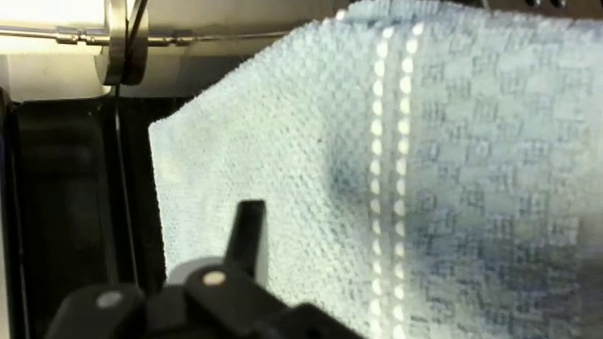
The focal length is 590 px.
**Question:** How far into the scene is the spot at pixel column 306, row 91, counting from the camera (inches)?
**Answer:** 7.6 inches

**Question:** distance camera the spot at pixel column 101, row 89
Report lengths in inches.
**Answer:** 31.1 inches

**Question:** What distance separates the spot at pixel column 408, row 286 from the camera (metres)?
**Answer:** 0.159 metres

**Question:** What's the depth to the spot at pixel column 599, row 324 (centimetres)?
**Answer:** 13.3 centimetres

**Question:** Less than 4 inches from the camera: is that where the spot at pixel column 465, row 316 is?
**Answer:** No

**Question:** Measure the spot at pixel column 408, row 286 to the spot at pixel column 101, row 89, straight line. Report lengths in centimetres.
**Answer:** 71.0 centimetres

